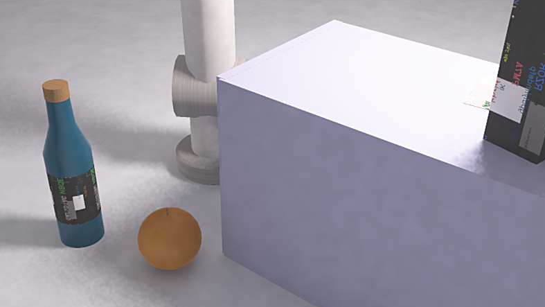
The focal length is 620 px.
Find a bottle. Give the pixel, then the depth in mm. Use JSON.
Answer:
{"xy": [70, 171], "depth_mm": 789}

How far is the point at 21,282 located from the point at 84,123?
41.6 centimetres

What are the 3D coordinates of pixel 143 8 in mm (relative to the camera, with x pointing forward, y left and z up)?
(1692, 348, 390)

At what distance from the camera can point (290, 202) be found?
717 mm

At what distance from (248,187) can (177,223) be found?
0.107 m

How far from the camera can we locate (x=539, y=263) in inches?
21.57

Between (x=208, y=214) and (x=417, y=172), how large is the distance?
1.347 feet

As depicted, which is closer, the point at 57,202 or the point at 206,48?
the point at 57,202

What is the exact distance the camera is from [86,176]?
806 mm

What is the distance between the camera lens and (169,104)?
121.6 cm

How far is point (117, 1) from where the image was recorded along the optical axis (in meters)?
1.742

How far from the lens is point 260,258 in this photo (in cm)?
79.6

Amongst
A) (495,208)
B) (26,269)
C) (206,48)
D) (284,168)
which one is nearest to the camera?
(495,208)

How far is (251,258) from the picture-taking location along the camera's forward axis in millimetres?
808

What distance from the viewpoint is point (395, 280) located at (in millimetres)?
664

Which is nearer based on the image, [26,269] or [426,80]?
[426,80]

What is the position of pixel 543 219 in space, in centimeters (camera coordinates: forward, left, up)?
(52.8, -23.0, -5.6)

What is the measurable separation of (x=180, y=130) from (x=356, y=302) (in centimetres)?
53.5
